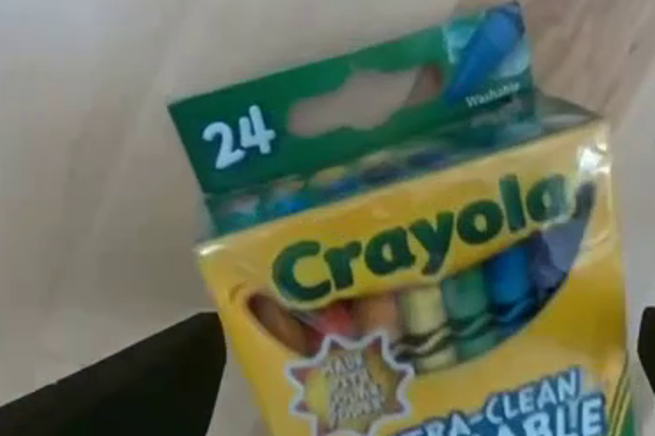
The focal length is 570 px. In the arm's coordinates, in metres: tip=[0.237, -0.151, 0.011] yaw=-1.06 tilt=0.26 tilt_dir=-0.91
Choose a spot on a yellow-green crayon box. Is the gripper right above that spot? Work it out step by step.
Yellow-green crayon box: pixel (410, 254)
Spot straight below the gripper: (430, 335)
Gap right in the picture ≈ -0.009 m
Gap up in the picture ≈ 0.022 m
Picture right, in the arm's axes = (cos(yaw), sin(yaw)) = (cos(-1.06), sin(-1.06)) = (0.489, -0.872)
Picture up, in the arm's axes = (-sin(yaw), cos(yaw)) = (0.872, 0.489)
Move = gap right · picture right + gap up · picture up = -0.009 · (0.489, -0.872) + 0.022 · (0.872, 0.489) = (0.015, 0.019) m
Target = tip + move = (0.237, -0.151) + (0.015, 0.019) = (0.252, -0.132) m
Length of the move = √(0.015² + 0.019²) = 0.024 m
Lined up (within 0.02 m)? 0.024 ≥ 0.02, so no
